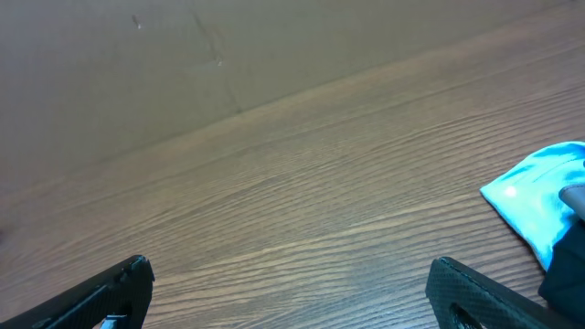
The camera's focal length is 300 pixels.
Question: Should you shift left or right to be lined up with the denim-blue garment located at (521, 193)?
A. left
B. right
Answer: B. right

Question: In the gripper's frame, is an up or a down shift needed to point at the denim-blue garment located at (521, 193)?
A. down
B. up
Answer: A. down

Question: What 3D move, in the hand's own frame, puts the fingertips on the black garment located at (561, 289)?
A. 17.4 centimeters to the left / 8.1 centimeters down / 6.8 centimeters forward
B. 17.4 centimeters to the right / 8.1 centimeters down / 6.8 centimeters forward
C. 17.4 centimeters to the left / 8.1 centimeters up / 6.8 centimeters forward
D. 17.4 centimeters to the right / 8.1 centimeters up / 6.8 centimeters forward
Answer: B. 17.4 centimeters to the right / 8.1 centimeters down / 6.8 centimeters forward

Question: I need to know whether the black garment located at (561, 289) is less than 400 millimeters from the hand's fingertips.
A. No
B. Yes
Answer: B. Yes

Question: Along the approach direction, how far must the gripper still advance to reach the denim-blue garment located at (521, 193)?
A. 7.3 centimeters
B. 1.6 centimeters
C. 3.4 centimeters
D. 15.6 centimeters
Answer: D. 15.6 centimeters

